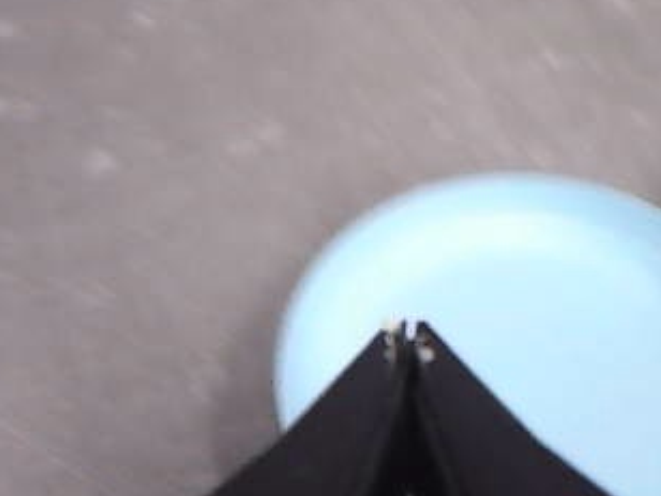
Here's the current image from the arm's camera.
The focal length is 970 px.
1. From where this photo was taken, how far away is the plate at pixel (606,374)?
Around 39.8 cm.
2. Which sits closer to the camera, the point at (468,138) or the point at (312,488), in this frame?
The point at (312,488).
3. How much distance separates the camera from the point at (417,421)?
Around 10.9 cm.
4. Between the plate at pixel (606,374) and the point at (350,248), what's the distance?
Around 12.0 cm.
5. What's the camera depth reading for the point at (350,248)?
Around 43.0 cm.
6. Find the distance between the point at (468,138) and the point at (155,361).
Around 19.9 cm.
